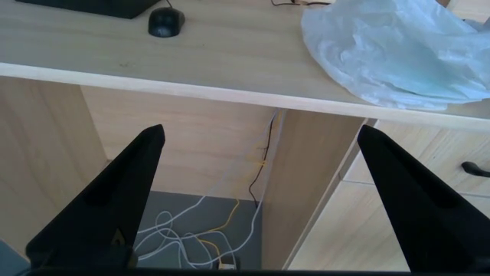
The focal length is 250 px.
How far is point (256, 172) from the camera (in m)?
1.244
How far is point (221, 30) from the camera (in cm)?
50.0
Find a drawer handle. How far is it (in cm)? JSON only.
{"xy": [472, 169], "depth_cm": 42.9}
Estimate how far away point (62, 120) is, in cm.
83.8
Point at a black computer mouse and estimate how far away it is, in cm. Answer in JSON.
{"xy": [167, 18], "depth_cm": 44.5}
